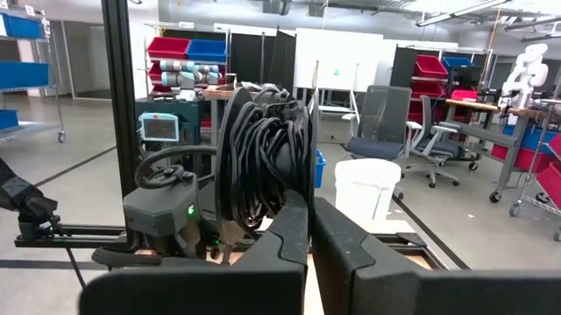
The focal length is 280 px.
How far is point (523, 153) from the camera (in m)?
2.819
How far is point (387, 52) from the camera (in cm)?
450.8
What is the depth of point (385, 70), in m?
4.504
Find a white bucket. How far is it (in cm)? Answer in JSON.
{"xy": [366, 176], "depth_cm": 178.3}
